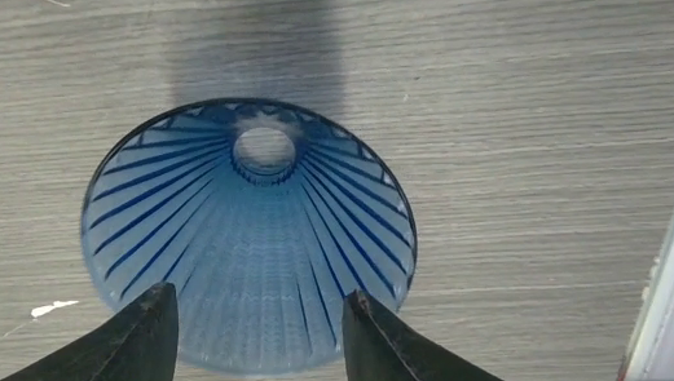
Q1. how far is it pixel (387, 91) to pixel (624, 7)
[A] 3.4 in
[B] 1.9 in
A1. A

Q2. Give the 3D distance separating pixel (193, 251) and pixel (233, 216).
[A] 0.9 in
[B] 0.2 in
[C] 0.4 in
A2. A

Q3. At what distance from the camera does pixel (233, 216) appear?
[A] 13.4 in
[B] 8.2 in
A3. B

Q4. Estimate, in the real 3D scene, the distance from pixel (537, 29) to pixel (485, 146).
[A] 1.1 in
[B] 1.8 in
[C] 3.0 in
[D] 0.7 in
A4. B

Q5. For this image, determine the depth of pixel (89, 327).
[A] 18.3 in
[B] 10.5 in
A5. B

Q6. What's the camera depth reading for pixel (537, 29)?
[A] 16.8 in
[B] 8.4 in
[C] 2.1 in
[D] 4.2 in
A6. B

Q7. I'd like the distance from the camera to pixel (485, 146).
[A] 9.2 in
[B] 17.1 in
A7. A

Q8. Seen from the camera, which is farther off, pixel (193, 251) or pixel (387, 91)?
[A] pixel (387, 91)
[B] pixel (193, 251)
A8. A

